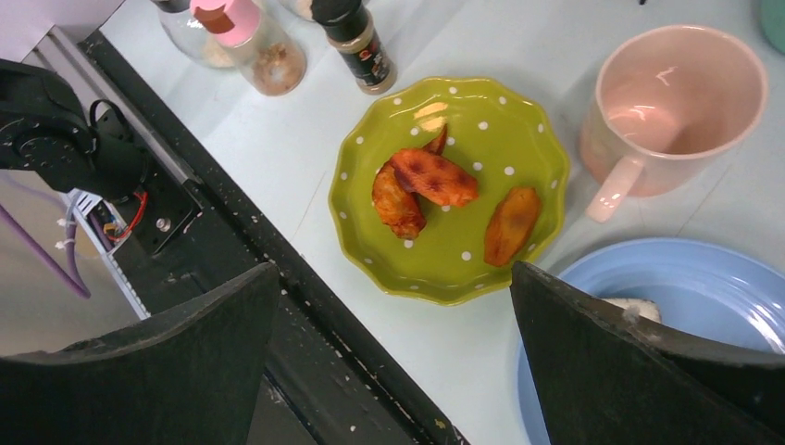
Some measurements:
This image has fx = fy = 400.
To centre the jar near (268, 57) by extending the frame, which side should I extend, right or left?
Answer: left
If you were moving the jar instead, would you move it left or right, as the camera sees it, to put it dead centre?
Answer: right
